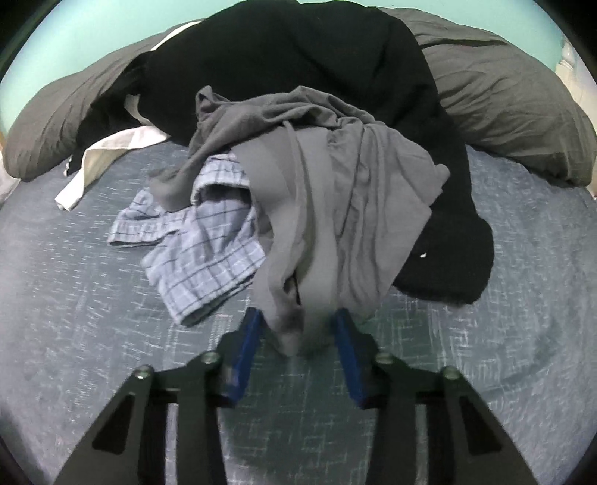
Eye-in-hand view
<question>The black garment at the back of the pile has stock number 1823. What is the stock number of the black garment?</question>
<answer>1823</answer>
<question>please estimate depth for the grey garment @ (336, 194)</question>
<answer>Roughly 13.6 centimeters from the viewpoint.</answer>
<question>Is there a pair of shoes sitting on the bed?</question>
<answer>No, there are no shoes in view.</answer>
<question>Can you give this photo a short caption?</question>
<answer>Gripper reaching for a pile of clothes</answer>
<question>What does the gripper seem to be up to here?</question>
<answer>Picking up clothes from a bed</answer>
